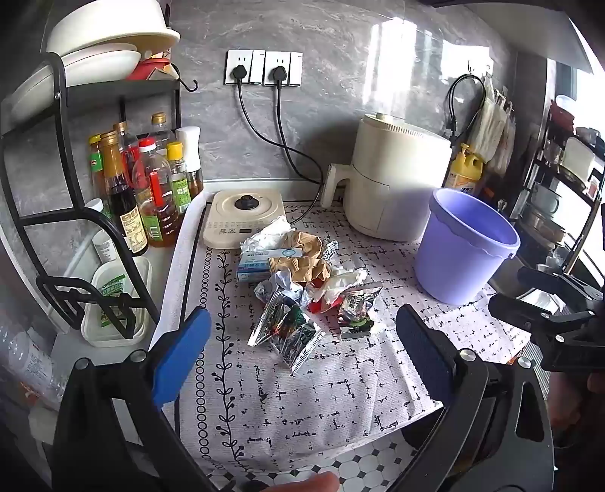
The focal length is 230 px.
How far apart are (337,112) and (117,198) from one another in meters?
0.533

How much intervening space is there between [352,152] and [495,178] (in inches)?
24.18

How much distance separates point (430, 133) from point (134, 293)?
0.670 m

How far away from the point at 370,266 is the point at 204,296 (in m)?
0.309

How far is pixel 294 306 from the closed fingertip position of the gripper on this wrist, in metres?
0.139

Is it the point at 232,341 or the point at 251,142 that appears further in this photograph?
the point at 251,142

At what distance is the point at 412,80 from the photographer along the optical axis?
48.0 cm

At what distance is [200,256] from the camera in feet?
1.361

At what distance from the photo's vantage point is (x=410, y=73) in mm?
465

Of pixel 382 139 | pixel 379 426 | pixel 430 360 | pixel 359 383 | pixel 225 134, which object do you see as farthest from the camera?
pixel 225 134

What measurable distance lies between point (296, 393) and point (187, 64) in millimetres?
659

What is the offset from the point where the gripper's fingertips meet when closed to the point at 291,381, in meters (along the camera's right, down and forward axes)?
(-0.012, 0.136, 0.121)

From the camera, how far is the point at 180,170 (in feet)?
1.421

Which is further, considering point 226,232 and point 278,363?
point 226,232

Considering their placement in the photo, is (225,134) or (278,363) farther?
(225,134)

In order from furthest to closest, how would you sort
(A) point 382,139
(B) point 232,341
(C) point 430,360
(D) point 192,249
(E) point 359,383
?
(D) point 192,249, (A) point 382,139, (B) point 232,341, (E) point 359,383, (C) point 430,360

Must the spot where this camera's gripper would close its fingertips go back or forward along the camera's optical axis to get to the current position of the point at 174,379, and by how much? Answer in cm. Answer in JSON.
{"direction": "back", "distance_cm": 6.4}

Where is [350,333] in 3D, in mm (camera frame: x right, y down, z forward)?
(68, 127, 304)

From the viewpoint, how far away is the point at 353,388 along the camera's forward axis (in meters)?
0.248

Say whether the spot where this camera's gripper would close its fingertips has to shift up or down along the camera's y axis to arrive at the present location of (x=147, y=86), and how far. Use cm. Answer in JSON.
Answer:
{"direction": "up", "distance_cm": 27.8}

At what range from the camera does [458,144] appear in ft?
1.998

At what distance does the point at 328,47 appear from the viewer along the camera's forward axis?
0.409 meters

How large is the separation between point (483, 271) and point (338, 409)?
11.79 inches

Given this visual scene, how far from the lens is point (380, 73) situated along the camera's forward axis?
465 mm

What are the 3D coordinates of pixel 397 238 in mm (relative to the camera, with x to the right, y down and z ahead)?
(218, -10, 499)

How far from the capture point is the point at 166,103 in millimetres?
409

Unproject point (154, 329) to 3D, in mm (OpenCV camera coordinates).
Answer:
(-215, 126, 273)
